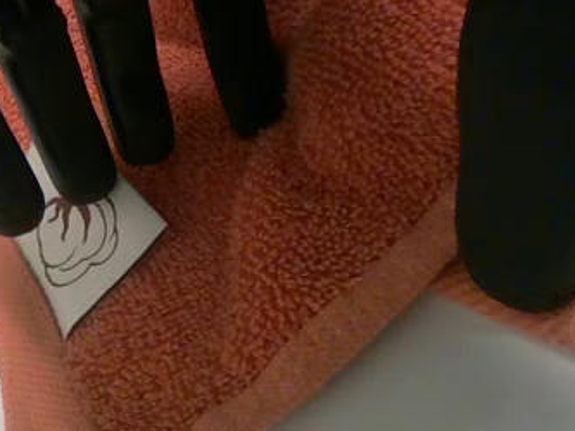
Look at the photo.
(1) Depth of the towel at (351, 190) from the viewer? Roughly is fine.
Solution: Around 134mm.
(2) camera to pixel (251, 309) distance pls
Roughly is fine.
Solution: Around 127mm.
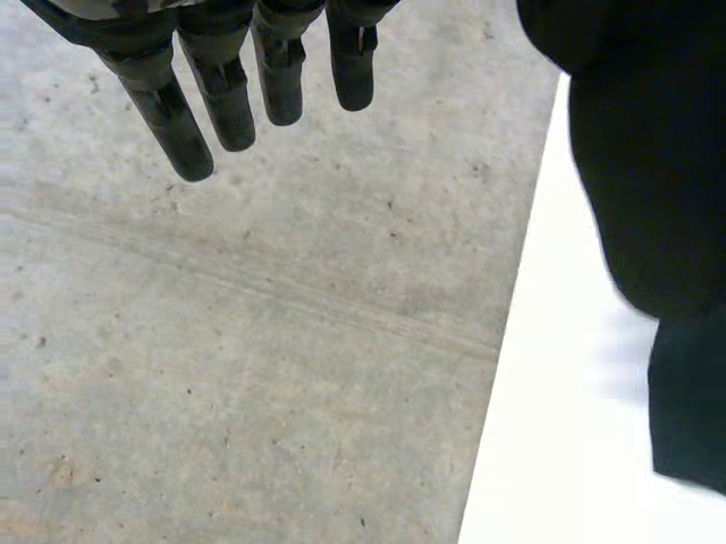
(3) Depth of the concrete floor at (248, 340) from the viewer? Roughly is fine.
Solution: Around 494mm.
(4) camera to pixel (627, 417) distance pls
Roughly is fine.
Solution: Around 238mm.
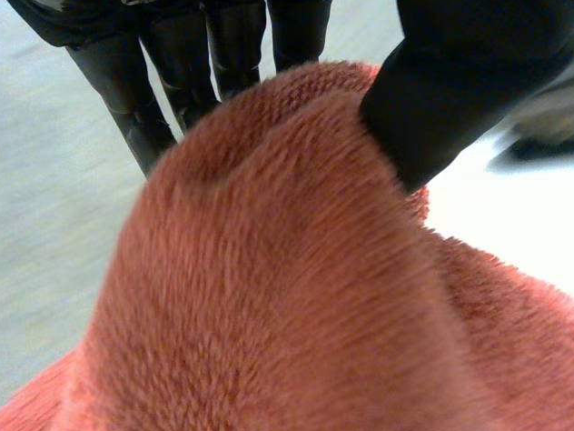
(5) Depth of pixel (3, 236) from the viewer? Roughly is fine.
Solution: Around 457mm.
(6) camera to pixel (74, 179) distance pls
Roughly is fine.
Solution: Around 501mm.
